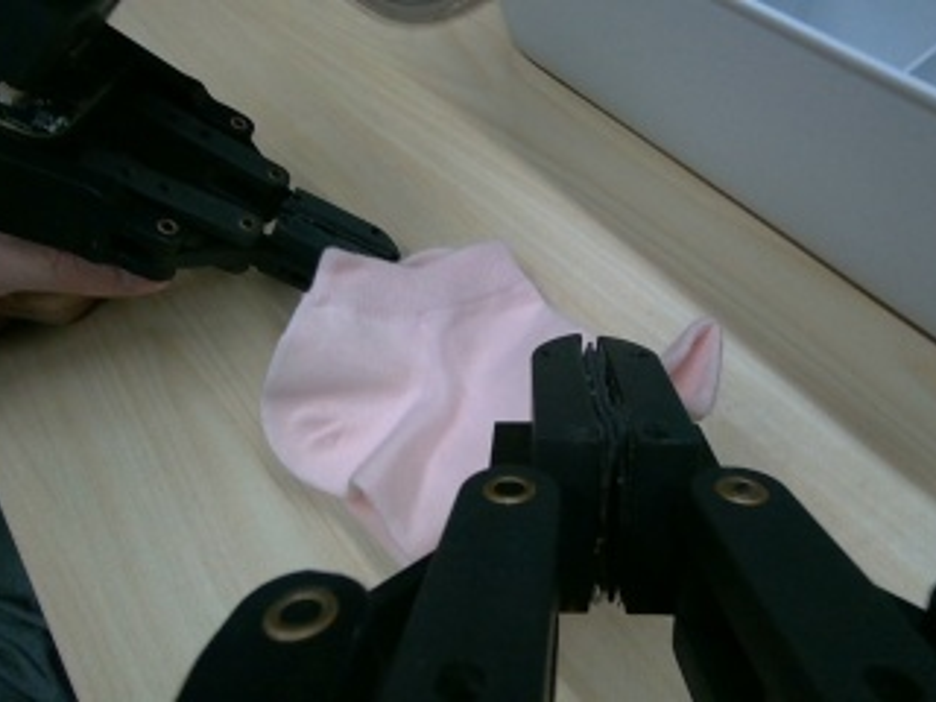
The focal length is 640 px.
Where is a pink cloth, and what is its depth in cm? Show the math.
Location: (399, 372)
Opposite edges: (316, 485), (496, 243)
Size in pixels = √((496 − 316)² + (485 − 243)²) = 302 px
Real size ≈ 9.4 cm
Depth = focal length × real size ÷ size in pixels = 640 × 9.4 ÷ 302 = 19.9 cm
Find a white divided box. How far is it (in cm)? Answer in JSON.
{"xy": [925, 130], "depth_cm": 14.5}
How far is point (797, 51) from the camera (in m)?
0.159
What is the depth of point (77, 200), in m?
0.166
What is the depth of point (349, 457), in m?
0.187
